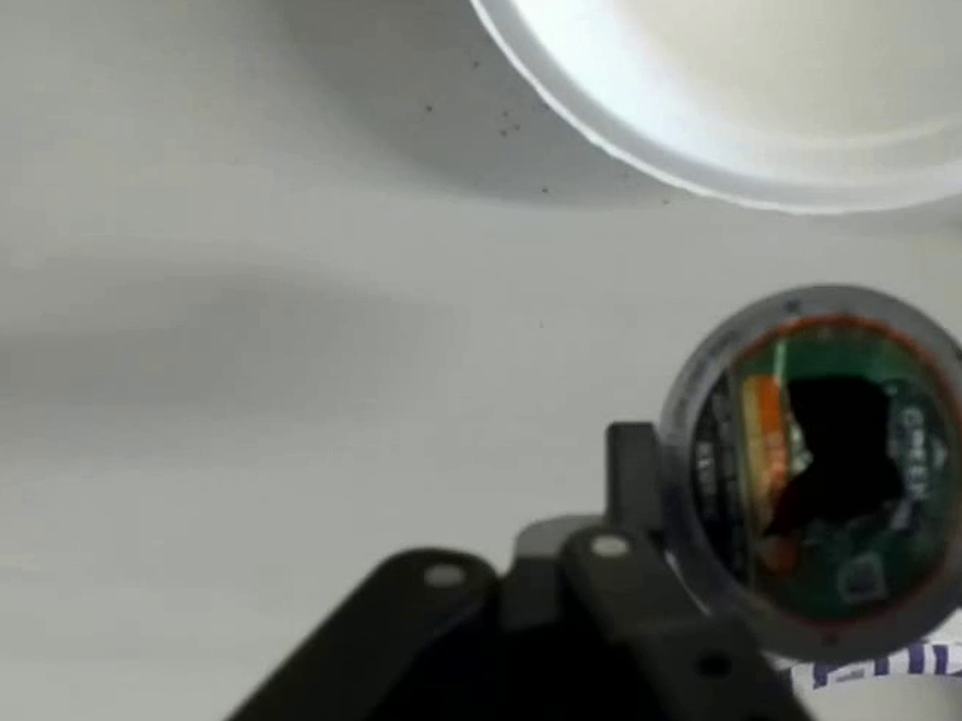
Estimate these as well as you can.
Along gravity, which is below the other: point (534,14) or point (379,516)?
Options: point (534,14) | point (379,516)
point (379,516)
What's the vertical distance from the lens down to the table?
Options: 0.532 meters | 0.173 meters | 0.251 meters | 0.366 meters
0.251 meters
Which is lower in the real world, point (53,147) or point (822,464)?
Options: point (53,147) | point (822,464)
point (53,147)
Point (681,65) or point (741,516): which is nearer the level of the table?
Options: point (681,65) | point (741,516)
point (681,65)
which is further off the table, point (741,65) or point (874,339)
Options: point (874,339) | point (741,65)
point (874,339)
